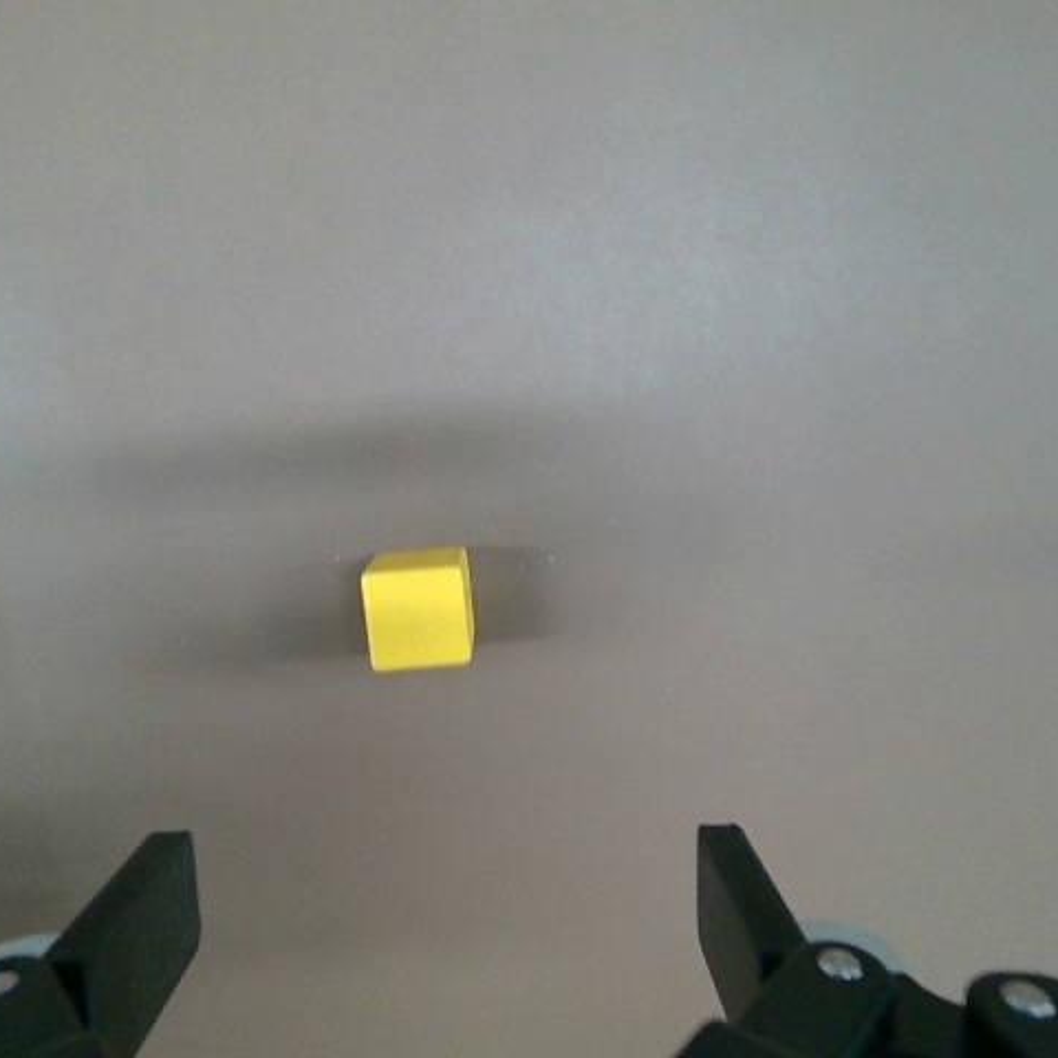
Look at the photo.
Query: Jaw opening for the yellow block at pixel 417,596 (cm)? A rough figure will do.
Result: 5
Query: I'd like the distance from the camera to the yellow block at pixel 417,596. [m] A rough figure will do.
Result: 0.42
